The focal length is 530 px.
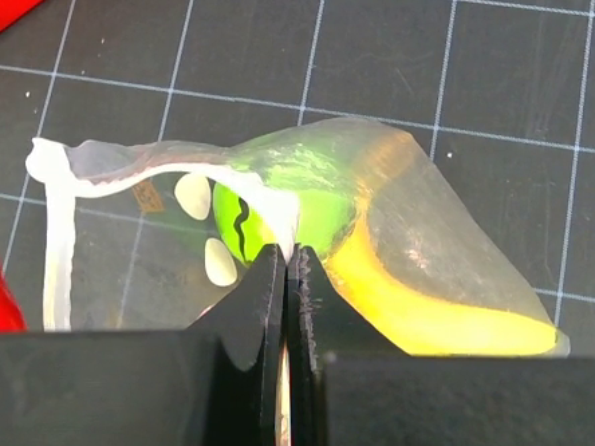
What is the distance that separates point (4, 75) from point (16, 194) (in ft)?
0.346

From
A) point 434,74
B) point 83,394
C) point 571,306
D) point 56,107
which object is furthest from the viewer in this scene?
point 56,107

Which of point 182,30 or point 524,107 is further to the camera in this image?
point 182,30

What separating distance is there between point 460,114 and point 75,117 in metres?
0.308

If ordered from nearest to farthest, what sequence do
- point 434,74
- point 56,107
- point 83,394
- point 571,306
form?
point 83,394 → point 571,306 → point 434,74 → point 56,107

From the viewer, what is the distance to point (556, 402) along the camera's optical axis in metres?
0.033

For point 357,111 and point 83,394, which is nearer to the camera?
point 83,394

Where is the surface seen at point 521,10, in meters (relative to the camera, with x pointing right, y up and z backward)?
(0.175, 0.166, -0.400)

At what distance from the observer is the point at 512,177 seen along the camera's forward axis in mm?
387

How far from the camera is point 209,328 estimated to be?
0.284 ft

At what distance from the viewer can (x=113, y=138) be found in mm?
421

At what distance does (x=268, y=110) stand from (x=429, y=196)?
0.461 feet

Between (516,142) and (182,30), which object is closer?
(516,142)

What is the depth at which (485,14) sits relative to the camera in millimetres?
402

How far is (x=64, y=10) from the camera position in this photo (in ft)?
1.440

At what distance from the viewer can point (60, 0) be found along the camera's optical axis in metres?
0.440

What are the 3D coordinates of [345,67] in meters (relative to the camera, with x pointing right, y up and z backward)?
(0.038, 0.123, -0.409)

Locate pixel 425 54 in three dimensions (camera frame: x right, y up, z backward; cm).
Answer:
(10.0, 13.2, -40.4)

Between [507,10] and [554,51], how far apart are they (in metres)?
0.049

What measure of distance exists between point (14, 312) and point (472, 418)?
209mm

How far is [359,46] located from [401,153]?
0.311 feet

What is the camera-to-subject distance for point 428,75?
40.2cm

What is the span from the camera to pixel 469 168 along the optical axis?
391mm
